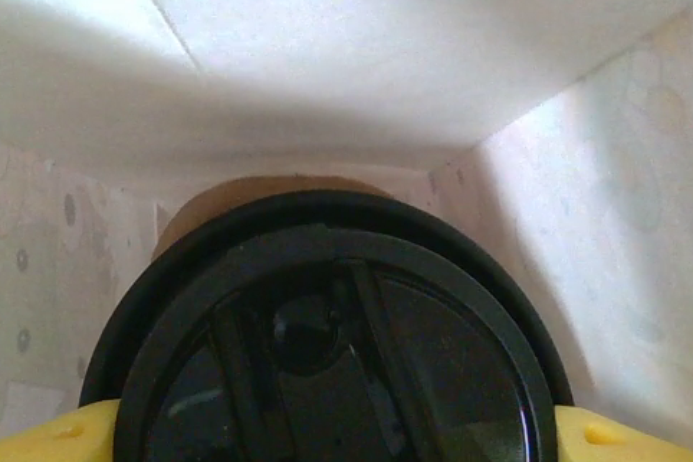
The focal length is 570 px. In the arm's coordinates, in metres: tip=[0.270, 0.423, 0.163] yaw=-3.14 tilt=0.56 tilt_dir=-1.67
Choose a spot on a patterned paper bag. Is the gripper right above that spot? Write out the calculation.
Patterned paper bag: pixel (305, 16)
Where the gripper would land: (334, 437)
Gap right in the image ~ -0.006 m
Gap up in the image ~ 0.062 m
Image right, in the arm's axes = (cos(yaw), sin(yaw)) = (cos(-3.14), sin(-3.14)) = (-1.000, -0.002)
Image up, in the arm's axes = (-sin(yaw), cos(yaw)) = (0.002, -1.000)
Move = gap right * image right + gap up * image up = -0.006 * (-1.000, -0.002) + 0.062 * (0.002, -1.000) = (0.006, -0.062) m
Goal = tip + move = (0.270, 0.423) + (0.006, -0.062) = (0.276, 0.361) m
Length of the move = sqrt(0.006**2 + (-0.062)**2) = 0.062 m
Lined up (within 0.02 m)? 0.062 >= 0.02, so no
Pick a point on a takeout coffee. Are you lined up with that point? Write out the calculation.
Takeout coffee: pixel (332, 392)
Where the gripper would land: (334, 437)
Gap right in the image ~ -0.001 m
Gap up in the image ~ 0.009 m
Image right, in the arm's axes = (cos(yaw), sin(yaw)) = (cos(-3.14), sin(-3.14)) = (-1.000, -0.002)
Image up, in the arm's axes = (-sin(yaw), cos(yaw)) = (0.002, -1.000)
Move = gap right * image right + gap up * image up = -0.001 * (-1.000, -0.002) + 0.009 * (0.002, -1.000) = (0.001, -0.009) m
Goal = tip + move = (0.270, 0.423) + (0.001, -0.009) = (0.271, 0.414) m
Length of the move = sqrt(0.001**2 + (-0.009)**2) = 0.009 m
Lined up (within 0.02 m)? 0.009 < 0.02, so yes
